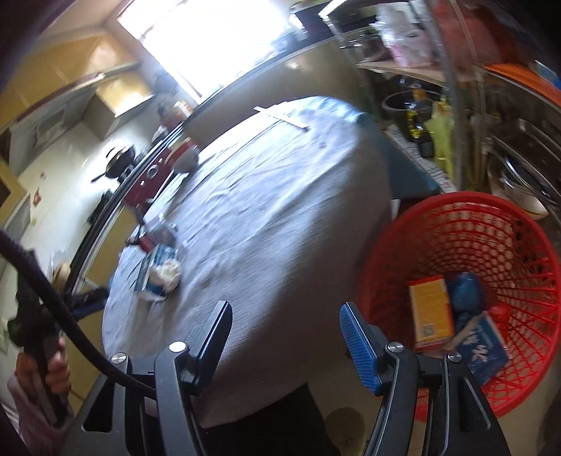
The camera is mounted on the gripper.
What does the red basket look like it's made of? It looks like it's made of plastic.
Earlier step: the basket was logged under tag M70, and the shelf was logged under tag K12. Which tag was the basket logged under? M70
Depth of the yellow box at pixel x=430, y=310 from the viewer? 196 millimetres
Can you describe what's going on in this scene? A gripper is held over a kitchen, beside a long surface draped with a grey cloth that has a few items at its far end. On the right, a red basket holds some packaged goods, with cluttered shelves behind it. On the left, part of another gripper and a person's hand can be seen.
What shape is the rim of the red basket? Round
